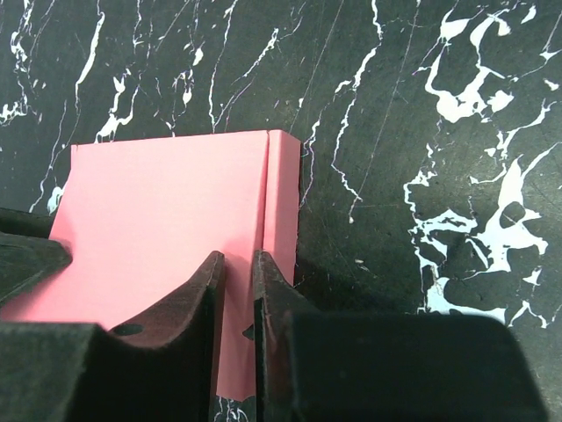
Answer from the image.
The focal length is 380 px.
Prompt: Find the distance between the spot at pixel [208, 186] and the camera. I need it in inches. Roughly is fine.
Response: About 6in.

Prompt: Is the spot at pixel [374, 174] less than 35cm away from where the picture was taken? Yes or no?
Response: Yes.

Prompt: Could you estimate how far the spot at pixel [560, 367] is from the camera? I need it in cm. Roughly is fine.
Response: About 13cm.

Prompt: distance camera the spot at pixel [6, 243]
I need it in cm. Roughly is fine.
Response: About 16cm.

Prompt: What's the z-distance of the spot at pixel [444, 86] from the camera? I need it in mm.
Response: About 151mm.

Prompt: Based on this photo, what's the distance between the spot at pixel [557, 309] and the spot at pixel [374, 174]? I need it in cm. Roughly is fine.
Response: About 8cm.

